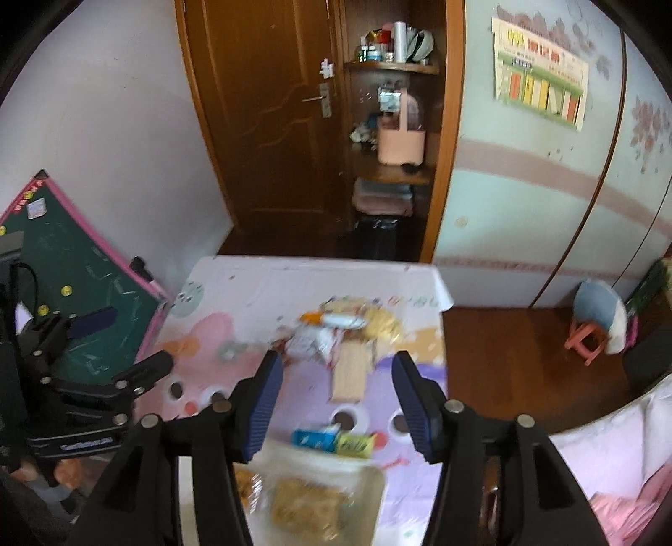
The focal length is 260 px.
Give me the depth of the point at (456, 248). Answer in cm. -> 97.9
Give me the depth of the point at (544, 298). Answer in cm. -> 114.3
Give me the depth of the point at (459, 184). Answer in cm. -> 75.6
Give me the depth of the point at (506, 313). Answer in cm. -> 124.1
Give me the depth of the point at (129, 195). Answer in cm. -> 80.7
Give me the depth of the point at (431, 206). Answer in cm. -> 82.4
